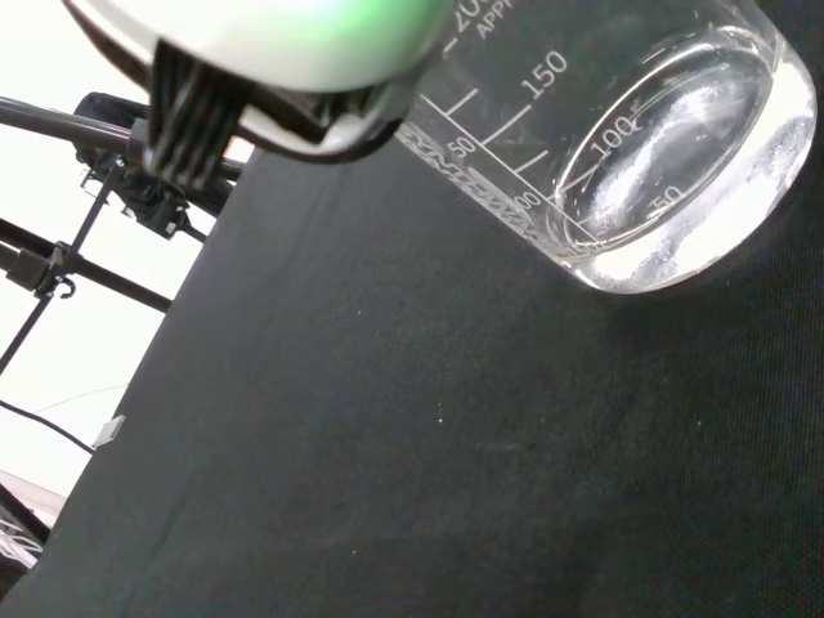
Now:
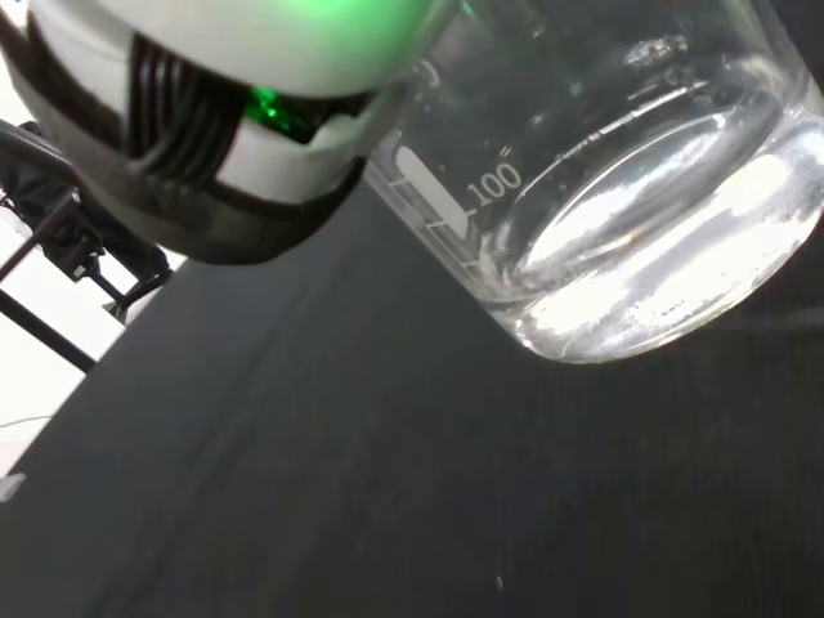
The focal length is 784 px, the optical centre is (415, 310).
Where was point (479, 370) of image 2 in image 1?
[435, 251]
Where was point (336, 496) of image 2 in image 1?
[335, 383]
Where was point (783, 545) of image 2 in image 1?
[630, 349]
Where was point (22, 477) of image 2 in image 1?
[122, 417]
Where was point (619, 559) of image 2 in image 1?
[521, 387]
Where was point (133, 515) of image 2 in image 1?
[200, 431]
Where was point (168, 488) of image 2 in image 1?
[222, 404]
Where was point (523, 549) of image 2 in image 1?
[458, 395]
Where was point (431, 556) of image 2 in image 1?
[398, 416]
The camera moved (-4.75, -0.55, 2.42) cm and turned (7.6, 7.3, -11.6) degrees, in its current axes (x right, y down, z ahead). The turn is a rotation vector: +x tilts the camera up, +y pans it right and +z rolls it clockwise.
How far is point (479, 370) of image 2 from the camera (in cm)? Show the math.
In image 1: (435, 251)
Lens distortion: small
Corrected for the turn = (435, 251) rotated by (-7.6, -7.3, 11.6) degrees = (336, 350)
Shift in x = 336 - 479 = -143 px
Pixels from centre = 336 - 415 = -79 px
Depth = (focal length × move right - pixels from centre × move ahead) / shift = (784 × (-4.75) - (-79) × 2.42) / (-143) = (-3724 - (-191.18)) / (-143) = -3532.82 / (-143) = 24.7 cm
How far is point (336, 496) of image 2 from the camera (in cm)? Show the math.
In image 1: (335, 383)
Lens distortion: small
Corrected for the turn = (335, 383) rotated by (-7.6, -7.3, 11.6) degrees = (205, 463)
Shift in x = 205 - 336 = -131 px
Pixels from centre = 205 - 415 = -210 px
Depth = (focal length × move right - pixels from centre × move ahead) / shift = (784 × (-4.75) - (-210) × 2.42) / (-131) = (-3724 - (-508.2)) / (-131) = -3215.8 / (-131) = 24.5 cm
